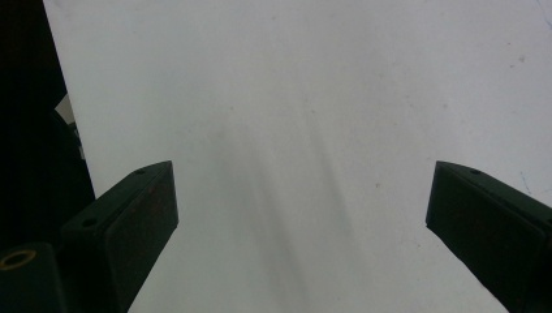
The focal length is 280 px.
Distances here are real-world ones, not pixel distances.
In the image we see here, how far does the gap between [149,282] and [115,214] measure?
123mm

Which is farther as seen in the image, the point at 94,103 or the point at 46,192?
the point at 46,192

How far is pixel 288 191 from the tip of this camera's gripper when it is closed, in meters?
0.059

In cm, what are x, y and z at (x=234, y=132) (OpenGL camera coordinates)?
(-2.5, 1.4, -17.4)

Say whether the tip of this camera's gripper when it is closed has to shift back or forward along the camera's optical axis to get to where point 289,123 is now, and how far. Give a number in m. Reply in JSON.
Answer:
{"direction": "forward", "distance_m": 0.061}

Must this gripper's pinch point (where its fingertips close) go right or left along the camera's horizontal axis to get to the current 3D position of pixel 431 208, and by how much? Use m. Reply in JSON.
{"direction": "right", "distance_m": 0.044}

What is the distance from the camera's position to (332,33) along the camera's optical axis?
0.179 metres

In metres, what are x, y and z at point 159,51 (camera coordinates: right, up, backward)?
(-0.073, 0.066, -0.178)

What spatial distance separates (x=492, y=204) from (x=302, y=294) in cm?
12.2

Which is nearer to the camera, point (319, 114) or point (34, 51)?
point (319, 114)

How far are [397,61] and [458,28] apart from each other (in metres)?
0.046

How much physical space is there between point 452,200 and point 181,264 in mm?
145

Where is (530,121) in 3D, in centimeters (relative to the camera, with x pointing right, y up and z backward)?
(15.5, 2.1, -17.1)

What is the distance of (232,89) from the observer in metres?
0.176

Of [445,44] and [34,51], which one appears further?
[34,51]

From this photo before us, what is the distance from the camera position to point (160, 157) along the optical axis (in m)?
0.173

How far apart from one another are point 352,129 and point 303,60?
53 millimetres

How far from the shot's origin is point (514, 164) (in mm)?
169

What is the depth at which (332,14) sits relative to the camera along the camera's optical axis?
0.589ft

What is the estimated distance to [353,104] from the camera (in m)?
0.174

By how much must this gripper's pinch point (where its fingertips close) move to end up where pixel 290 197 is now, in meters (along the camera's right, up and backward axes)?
(0.000, -0.018, -0.057)

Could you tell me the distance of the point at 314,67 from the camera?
17.7 cm

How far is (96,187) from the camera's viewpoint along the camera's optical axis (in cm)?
17.2

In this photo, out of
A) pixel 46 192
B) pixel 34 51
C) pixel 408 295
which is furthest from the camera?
pixel 34 51

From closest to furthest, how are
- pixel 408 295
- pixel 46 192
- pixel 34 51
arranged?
pixel 408 295
pixel 46 192
pixel 34 51

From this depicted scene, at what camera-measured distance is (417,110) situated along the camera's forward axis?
17.3cm

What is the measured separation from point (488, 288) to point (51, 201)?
329 millimetres
